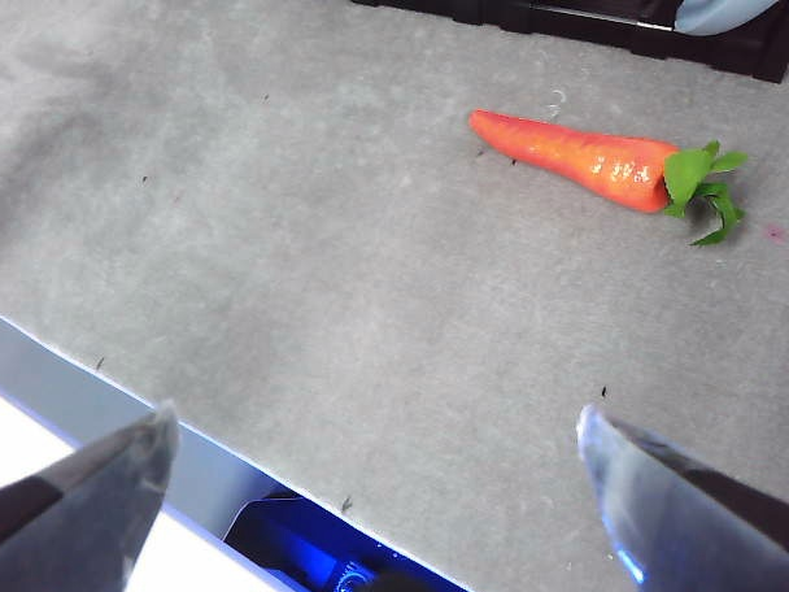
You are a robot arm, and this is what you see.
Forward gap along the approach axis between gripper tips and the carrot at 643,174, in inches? 8.7 inches.
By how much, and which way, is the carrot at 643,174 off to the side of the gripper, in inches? 5.8 inches right.
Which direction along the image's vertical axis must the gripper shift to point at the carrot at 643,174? Up.
